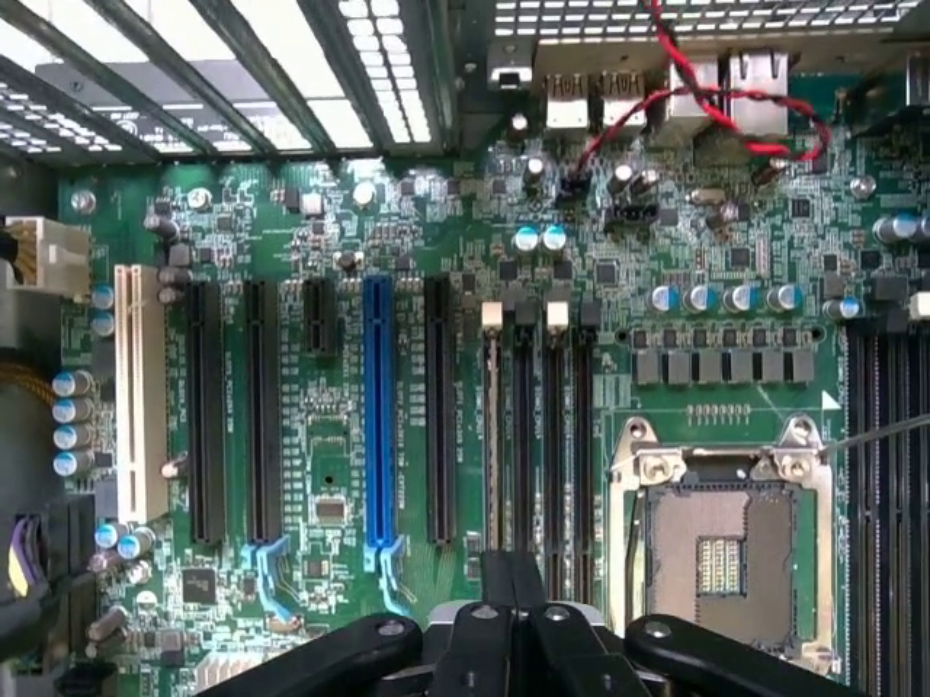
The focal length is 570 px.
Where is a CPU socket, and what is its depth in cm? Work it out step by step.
Location: (720, 559)
Opposite edges: (607, 546), (832, 544)
Size in pixels = sqrt((832 - 607)^2 + (546 - 544)^2) = 225 px
Real size: about 7.8 cm
Depth = focal length * real size / size in pixels = 570 * 7.8 / 225 = 19.8 cm
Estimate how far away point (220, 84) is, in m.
0.147
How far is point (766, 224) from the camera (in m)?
0.196
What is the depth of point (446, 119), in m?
0.172
